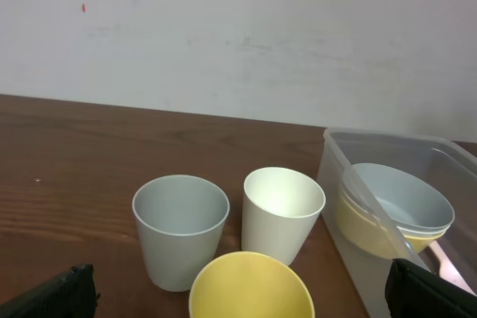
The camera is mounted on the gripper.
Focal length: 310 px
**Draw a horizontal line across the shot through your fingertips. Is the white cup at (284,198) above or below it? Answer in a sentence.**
In the shot, the white cup at (284,198) is above the fingertips.

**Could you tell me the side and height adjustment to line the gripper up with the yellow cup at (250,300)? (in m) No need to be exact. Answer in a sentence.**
To center the yellow cup at (250,300) on the tool axis, the gripper moves 0.01 meters to the right and 0.11 meters down.

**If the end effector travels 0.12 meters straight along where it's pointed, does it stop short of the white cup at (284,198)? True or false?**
true

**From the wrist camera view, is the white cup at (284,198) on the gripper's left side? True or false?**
false

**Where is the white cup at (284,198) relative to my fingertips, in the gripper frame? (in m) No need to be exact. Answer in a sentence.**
It's 0.05 meters to the right, 0.10 meters down and 0.21 meters forward.

